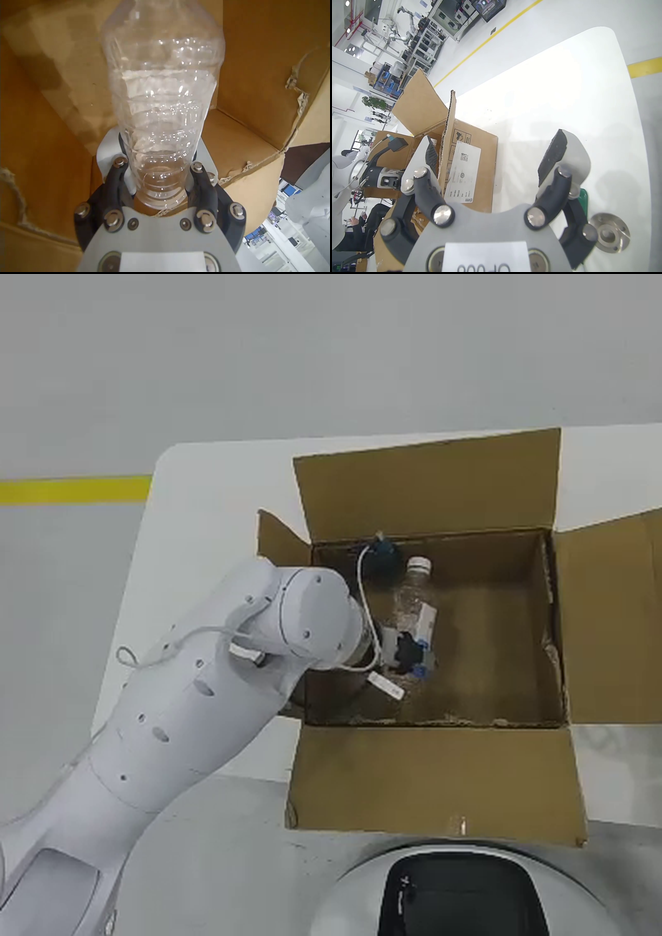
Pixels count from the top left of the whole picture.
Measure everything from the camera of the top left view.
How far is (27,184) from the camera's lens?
0.307ft

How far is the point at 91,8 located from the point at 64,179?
201 millimetres

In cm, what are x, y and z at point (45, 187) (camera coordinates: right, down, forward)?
(-11.0, 4.7, 11.1)

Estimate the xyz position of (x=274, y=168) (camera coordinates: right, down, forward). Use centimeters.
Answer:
(17.2, 4.7, 17.7)

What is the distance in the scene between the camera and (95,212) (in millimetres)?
71

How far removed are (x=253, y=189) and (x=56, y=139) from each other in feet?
0.933

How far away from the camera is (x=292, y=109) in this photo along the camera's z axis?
140 mm

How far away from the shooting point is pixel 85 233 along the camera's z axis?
6.2 cm

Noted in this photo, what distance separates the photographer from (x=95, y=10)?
130 millimetres

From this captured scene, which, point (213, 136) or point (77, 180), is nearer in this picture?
point (77, 180)

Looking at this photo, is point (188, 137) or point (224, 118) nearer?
point (188, 137)

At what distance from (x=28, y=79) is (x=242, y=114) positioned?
326 millimetres

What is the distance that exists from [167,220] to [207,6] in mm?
268

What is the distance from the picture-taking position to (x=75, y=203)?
0.141 metres

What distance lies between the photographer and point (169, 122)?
7.8cm

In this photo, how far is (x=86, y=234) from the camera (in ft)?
0.201

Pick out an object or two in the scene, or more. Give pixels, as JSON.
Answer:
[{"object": "clear plastic bottle", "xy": [162, 97]}]

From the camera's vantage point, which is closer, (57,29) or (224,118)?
(57,29)
